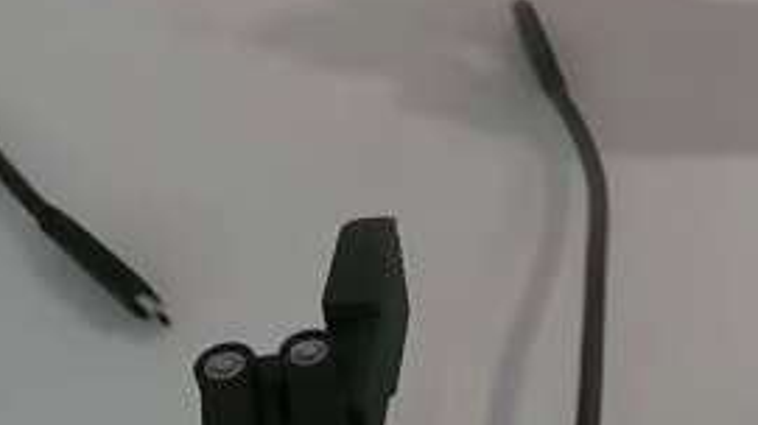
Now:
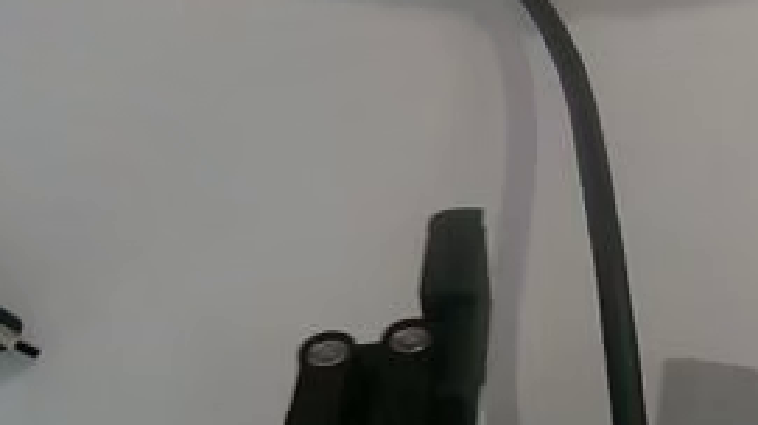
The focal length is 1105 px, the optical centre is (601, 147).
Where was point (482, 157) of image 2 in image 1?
[517, 249]
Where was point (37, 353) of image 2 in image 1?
[170, 324]
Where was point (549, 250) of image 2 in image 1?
[557, 313]
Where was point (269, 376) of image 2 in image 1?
hidden
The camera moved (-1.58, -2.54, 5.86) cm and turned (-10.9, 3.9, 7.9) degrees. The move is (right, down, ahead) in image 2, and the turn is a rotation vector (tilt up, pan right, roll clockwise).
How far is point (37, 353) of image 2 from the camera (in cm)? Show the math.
Same point in image 1: (170, 324)
Lens distortion: small
With the camera's turn undone = (170, 324) rotated by (10.9, -3.9, -7.9) degrees = (104, 178)
Disparity in y = 178 − 353 = -175 px
Pixels from centre = 178 − 147 = 31 px
Depth = (focal length × move down − pixels from centre × move ahead) ÷ disparity = (1105 × (-2.54) − 31 × 5.86) ÷ (-175) = (-2806.7 − 181.66) ÷ (-175) = -2988.36 ÷ (-175) = 17.1 cm
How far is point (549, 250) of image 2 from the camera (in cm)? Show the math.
Same point in image 1: (557, 313)
Lens distortion: small
With the camera's turn undone = (557, 313) rotated by (10.9, -3.9, -7.9) degrees = (491, 112)
Disparity in y = 112 − 250 = -138 px
Pixels from centre = 112 − 147 = -35 px
Depth = (focal length × move down − pixels from centre × move ahead) ÷ disparity = (1105 × (-2.54) − (-35) × 5.86) ÷ (-138) = (-2806.7 − (-205.1)) ÷ (-138) = -2601.6 ÷ (-138) = 18.9 cm
